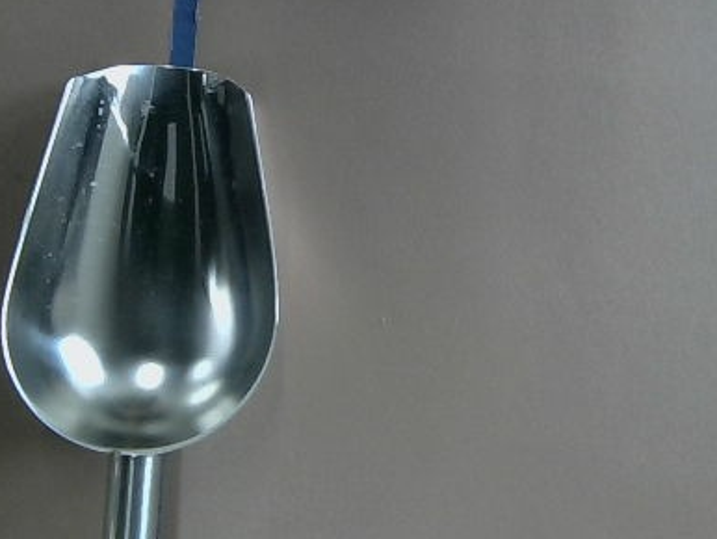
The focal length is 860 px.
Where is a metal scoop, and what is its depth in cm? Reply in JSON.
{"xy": [140, 311], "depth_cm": 32.3}
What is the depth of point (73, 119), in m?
0.329
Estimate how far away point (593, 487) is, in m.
0.356
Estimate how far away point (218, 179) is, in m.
0.334
